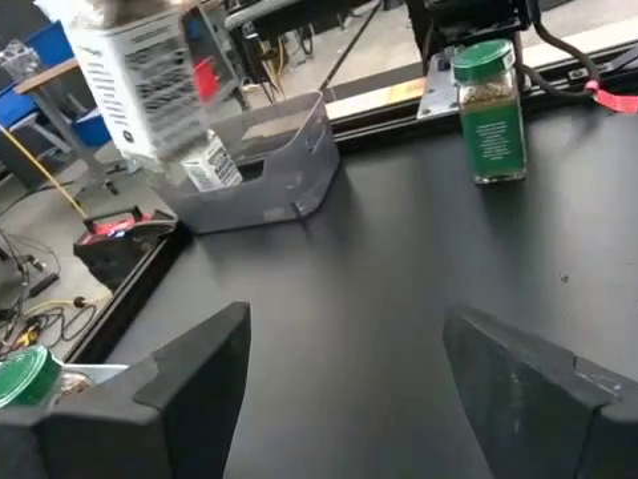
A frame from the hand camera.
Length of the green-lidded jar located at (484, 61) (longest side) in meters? 0.109 m
